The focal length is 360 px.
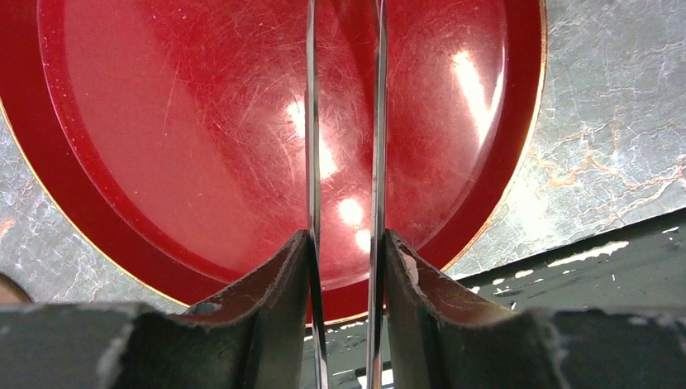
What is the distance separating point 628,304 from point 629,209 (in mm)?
64

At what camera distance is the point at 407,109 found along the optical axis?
0.201m

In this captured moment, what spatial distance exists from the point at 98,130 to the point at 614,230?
0.331m

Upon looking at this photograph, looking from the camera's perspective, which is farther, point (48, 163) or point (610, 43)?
point (48, 163)

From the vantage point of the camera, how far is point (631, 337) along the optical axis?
0.107 ft

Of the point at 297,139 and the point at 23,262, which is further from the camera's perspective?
the point at 23,262

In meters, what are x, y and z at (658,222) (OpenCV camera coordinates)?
(0.186, 0.016, 0.205)

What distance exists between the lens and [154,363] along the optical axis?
3.5cm

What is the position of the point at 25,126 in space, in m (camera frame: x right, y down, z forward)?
(-0.195, -0.042, 0.222)

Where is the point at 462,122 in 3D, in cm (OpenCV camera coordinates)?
(6.7, -4.0, 19.9)

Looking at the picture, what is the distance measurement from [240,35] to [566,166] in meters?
0.201

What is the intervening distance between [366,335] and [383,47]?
196 millimetres

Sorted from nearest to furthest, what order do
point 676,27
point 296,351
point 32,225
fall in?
point 296,351 → point 676,27 → point 32,225

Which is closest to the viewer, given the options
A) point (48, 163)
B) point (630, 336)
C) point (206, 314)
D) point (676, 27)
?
point (630, 336)

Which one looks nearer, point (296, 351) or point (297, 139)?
point (296, 351)

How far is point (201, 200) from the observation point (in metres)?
0.242

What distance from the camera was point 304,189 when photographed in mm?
227

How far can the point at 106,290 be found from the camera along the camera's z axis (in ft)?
0.940

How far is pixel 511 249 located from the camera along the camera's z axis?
22.3 cm

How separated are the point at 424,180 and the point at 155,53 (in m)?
0.177

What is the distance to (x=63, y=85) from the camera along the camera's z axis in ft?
0.752

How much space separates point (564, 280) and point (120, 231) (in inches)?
11.78

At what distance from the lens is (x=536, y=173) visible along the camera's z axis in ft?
0.674
